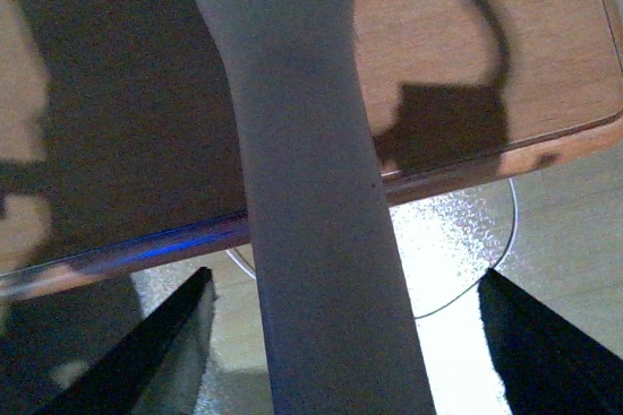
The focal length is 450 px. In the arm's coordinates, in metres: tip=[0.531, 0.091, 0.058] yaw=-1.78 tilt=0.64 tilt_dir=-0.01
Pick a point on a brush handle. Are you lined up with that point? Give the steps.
Brush handle: at (307, 190)
Spot straight below the gripper: (342, 285)
Error right in the image ≈ -0.006 m
Error up in the image ≈ 0.019 m
Image right, in the arm's axes = (cos(yaw), sin(yaw)) = (cos(-1.78), sin(-1.78)) = (-0.208, -0.978)
Image up, in the arm's axes = (-sin(yaw), cos(yaw)) = (0.978, -0.208)
Move = error right × image right + error up × image up = -0.006 × (-0.208, -0.978) + 0.019 × (0.978, -0.208) = (0.020, 0.002) m
Target = tip + move = (0.531, 0.091) + (0.020, 0.002) = (0.551, 0.093) m
Distance to move = √(0.020² + 0.002²) = 0.02010 m
Lined up (within 0.02 m)? 0.02010 ≥ 0.02, so no
